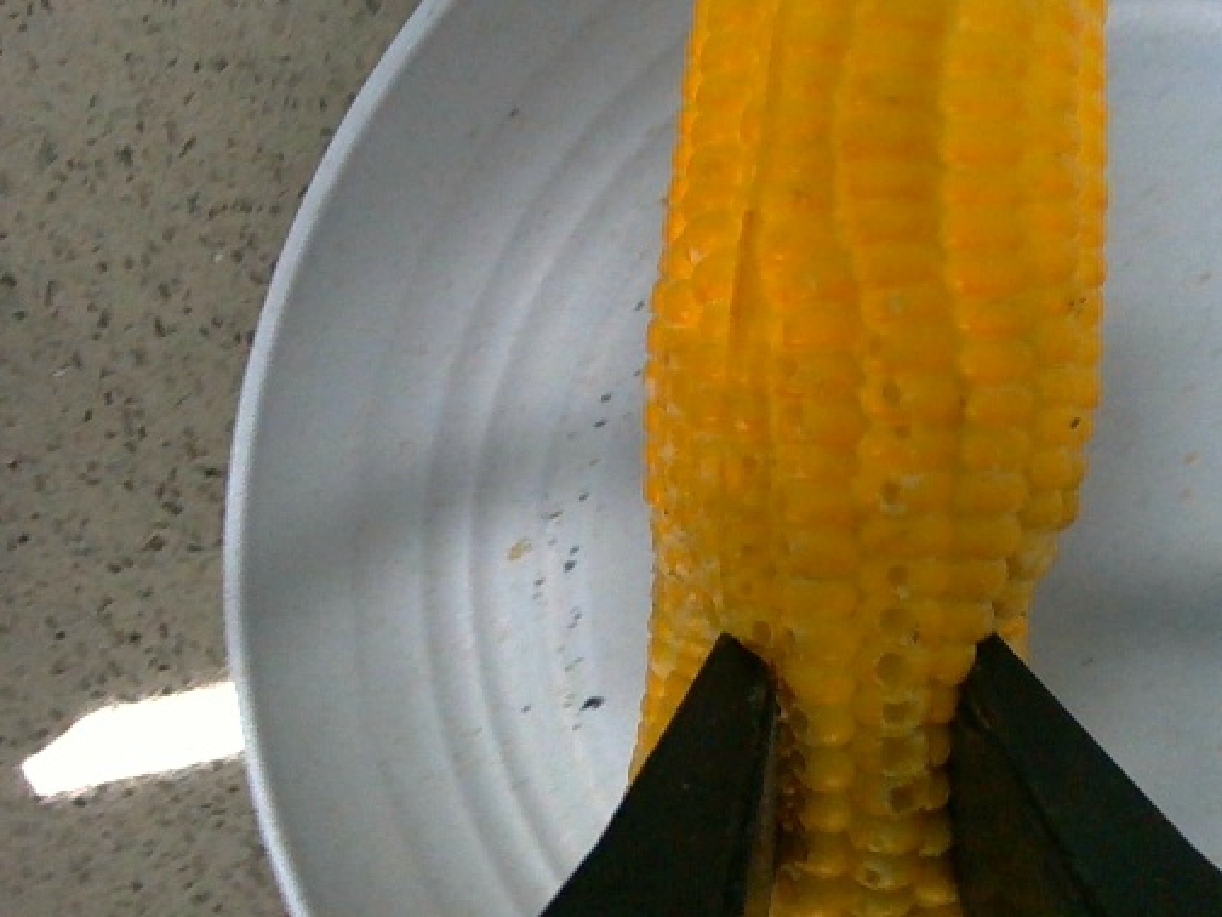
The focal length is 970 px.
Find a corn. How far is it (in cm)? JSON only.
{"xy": [876, 328], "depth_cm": 7.8}
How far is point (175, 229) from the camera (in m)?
0.145
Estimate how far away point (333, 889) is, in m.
0.125
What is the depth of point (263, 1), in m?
0.136
